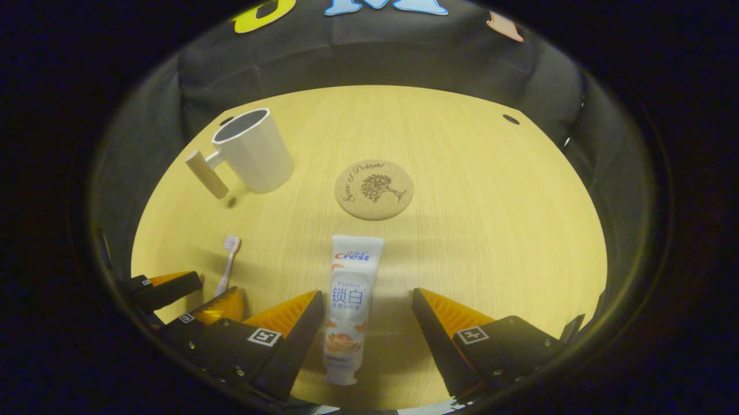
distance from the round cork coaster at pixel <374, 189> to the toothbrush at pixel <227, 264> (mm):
208
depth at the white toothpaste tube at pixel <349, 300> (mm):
135
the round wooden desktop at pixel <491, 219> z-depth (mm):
192
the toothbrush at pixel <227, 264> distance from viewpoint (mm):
166
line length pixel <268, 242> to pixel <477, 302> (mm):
235
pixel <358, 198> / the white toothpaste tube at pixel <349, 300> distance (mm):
123
